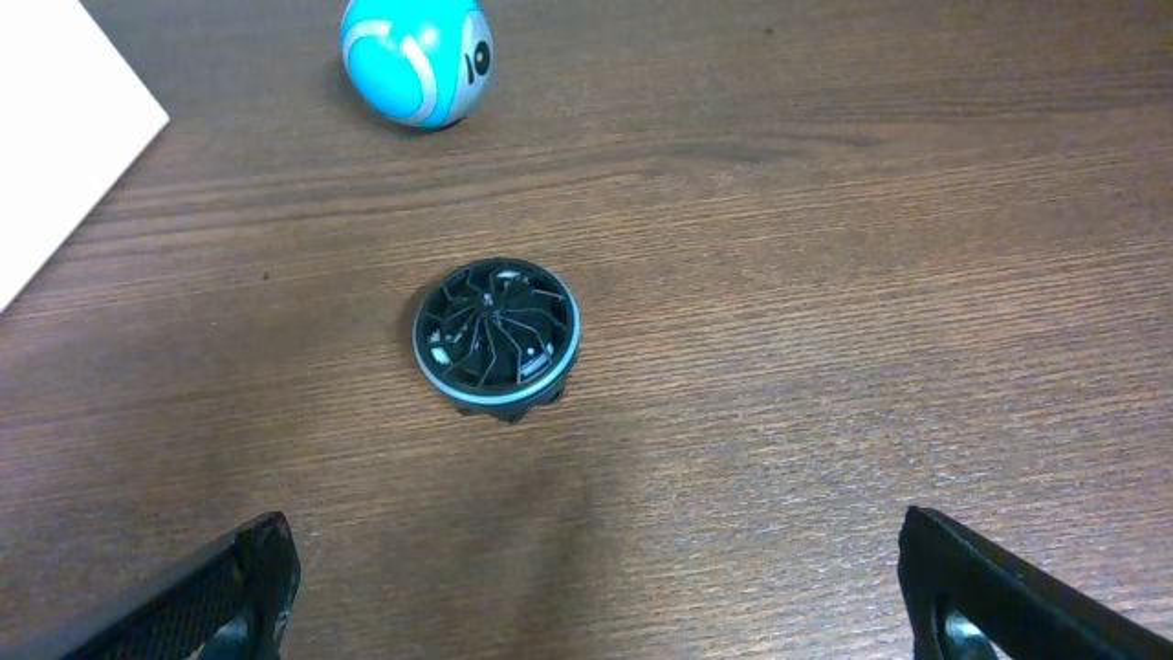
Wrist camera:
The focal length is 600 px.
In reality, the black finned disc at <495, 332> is 5.3 cm wide.
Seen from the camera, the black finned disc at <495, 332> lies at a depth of 18.5 cm.
